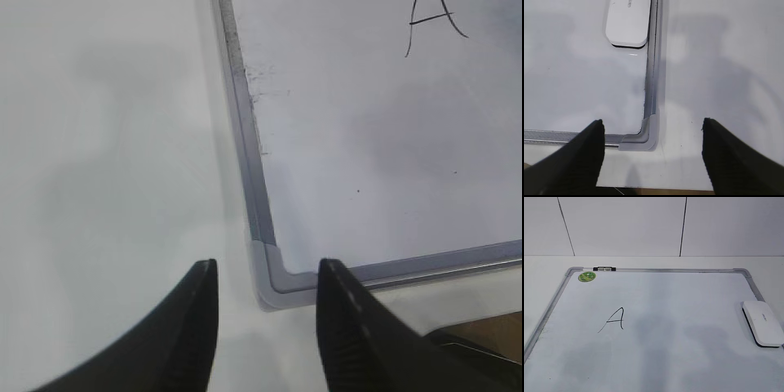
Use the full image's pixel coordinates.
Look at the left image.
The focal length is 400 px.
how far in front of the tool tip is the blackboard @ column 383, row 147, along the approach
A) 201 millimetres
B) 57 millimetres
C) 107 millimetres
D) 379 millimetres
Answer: A
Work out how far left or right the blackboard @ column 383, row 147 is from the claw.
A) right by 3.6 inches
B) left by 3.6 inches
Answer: A
